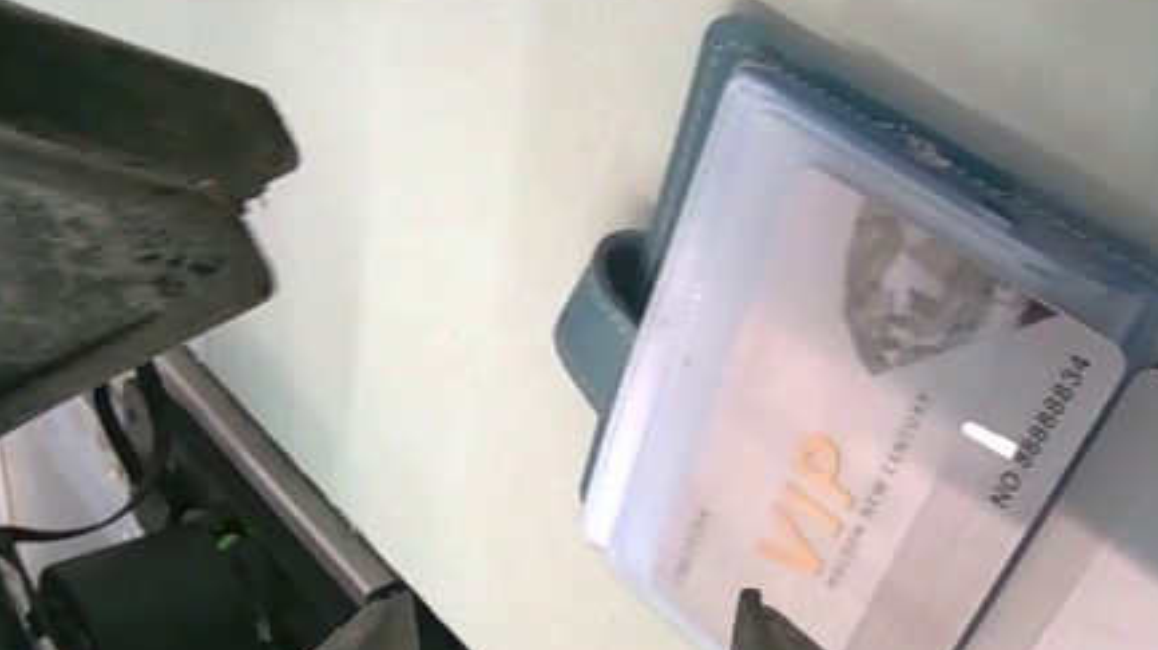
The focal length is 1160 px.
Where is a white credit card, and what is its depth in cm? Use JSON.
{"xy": [915, 389], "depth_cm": 16.7}
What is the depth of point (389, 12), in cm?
25.7
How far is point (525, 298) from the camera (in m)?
0.248
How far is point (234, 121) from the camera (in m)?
0.170
